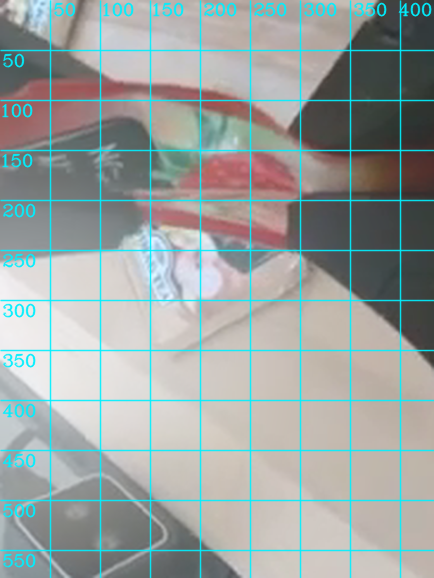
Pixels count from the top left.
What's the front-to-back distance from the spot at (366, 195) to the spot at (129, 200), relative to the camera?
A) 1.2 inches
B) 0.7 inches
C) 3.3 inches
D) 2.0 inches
A
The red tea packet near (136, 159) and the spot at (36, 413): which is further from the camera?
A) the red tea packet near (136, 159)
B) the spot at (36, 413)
B
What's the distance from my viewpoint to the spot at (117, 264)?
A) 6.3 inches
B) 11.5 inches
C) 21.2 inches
B
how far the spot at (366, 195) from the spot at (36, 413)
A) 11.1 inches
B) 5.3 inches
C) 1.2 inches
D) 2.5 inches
A
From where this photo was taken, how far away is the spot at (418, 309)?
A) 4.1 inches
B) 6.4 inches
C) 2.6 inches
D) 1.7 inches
C
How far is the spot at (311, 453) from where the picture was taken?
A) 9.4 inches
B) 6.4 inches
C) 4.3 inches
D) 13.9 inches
A
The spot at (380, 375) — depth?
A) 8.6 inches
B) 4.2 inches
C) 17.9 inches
A
